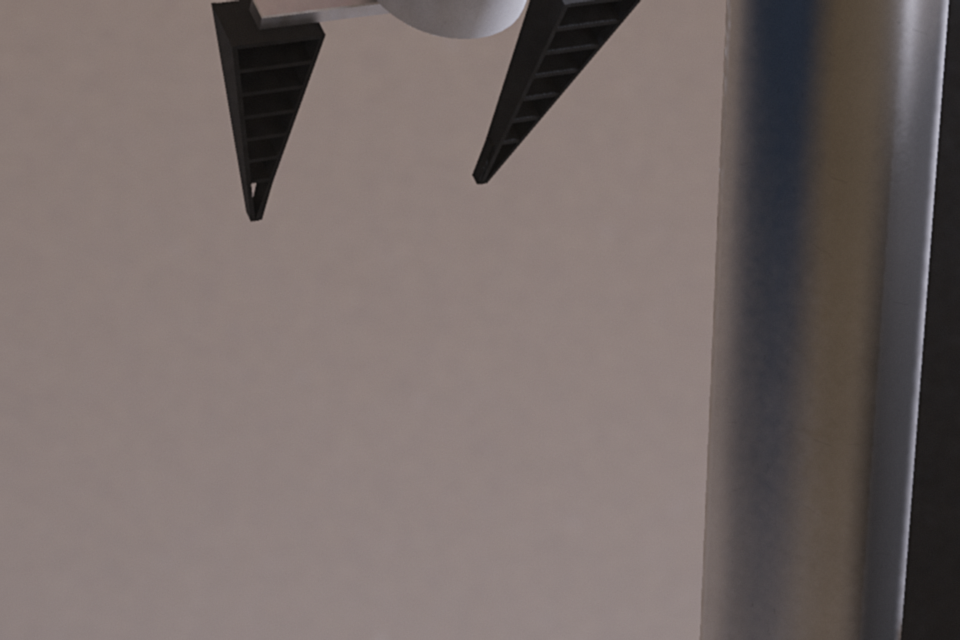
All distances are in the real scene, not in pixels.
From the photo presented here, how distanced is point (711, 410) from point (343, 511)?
245.6cm

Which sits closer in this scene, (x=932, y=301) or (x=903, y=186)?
(x=903, y=186)

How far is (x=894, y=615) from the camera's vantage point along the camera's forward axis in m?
0.560

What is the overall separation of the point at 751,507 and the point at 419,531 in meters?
2.430

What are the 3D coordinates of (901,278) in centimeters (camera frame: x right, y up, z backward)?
(9.5, 0.9, -52.5)

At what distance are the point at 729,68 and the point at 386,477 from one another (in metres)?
2.569

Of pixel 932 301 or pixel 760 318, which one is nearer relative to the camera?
pixel 760 318

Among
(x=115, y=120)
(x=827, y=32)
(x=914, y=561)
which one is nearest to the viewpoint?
(x=827, y=32)

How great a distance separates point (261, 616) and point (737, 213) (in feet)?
7.555

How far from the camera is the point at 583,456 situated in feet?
10.324

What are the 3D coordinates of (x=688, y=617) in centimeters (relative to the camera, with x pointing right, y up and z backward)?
(25.2, -35.9, -282.5)

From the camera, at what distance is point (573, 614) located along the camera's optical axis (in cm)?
281.7

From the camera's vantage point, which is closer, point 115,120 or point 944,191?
point 944,191

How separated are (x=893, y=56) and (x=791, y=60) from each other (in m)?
0.022

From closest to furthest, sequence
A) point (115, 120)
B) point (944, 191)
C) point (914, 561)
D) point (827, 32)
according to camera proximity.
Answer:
point (827, 32), point (944, 191), point (914, 561), point (115, 120)

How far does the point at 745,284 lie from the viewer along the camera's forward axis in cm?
52.9

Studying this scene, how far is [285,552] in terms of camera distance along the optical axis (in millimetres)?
2900

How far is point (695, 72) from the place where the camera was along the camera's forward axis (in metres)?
4.425

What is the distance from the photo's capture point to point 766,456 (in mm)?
538

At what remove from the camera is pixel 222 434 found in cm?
314.4

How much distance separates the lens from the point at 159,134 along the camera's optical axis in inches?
158.41

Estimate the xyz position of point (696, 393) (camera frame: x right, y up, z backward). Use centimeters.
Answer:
(30.7, -10.4, -331.9)
